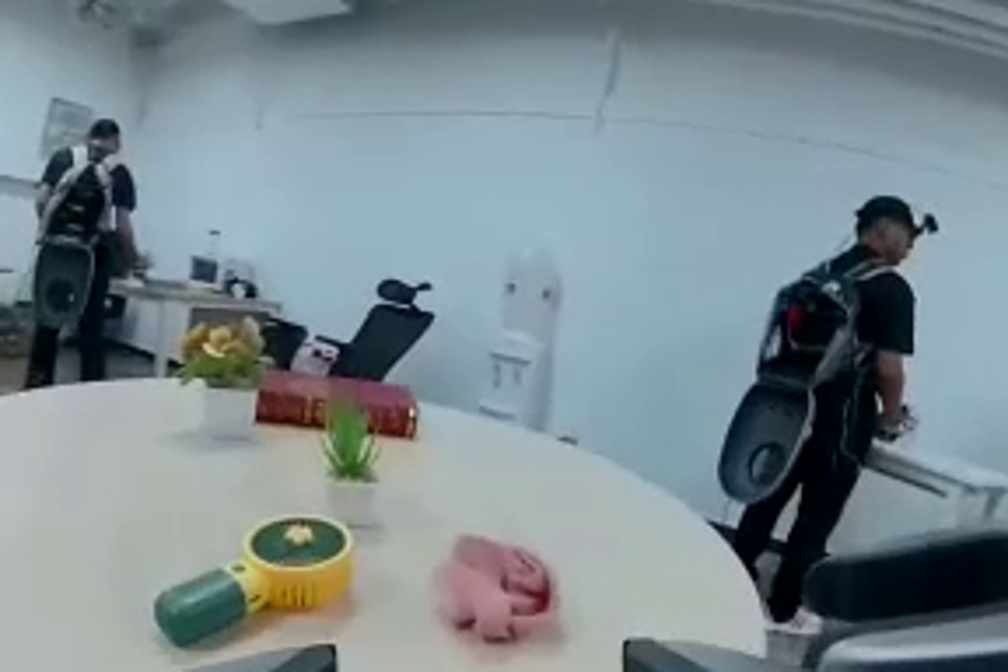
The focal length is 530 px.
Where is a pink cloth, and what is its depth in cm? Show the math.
Position in the image: (491, 589)
Edges: (435, 575), (553, 608)
Size in the image = √((553 − 435)² + (608 − 575)²) = 123 px
Real size ≈ 8.7 cm
Depth = focal length × real size ÷ size in the image = 530 × 8.7 ÷ 123 = 37.5 cm
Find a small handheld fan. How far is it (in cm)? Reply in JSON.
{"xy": [295, 565], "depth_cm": 33.9}
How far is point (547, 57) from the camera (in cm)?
289.6
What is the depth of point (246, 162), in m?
3.75
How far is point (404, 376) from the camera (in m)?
3.30
